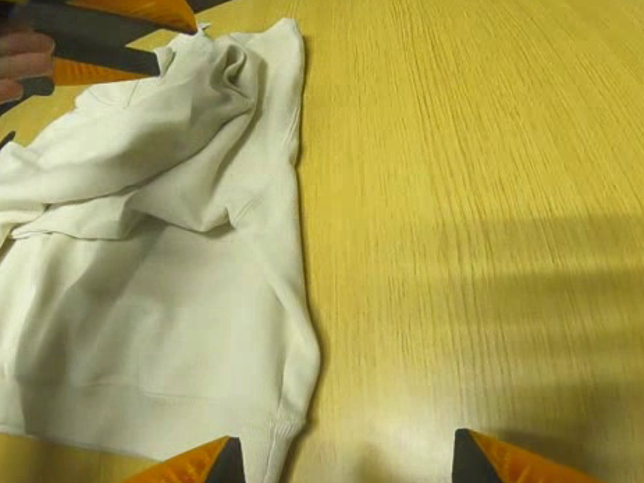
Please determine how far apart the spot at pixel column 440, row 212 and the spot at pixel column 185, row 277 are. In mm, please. 172 mm
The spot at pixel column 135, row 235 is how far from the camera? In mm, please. 338 mm
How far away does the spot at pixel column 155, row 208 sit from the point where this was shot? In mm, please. 302 mm
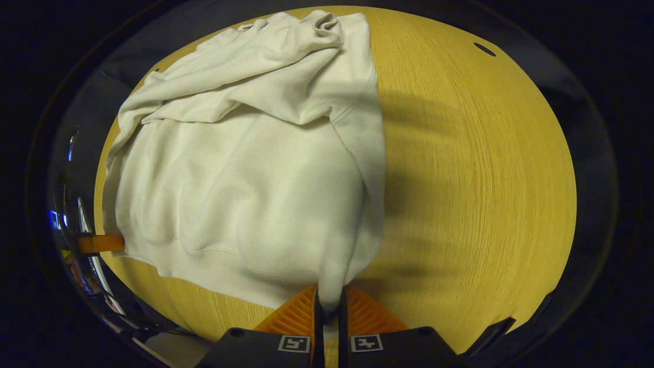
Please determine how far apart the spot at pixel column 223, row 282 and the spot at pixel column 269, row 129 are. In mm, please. 156 mm
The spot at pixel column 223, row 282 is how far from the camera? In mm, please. 128 mm
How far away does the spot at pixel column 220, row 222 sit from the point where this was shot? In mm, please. 131 mm
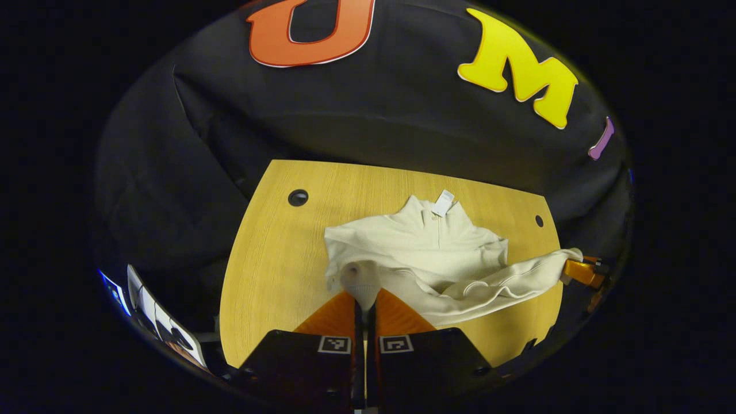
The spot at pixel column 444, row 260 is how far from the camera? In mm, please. 337 mm
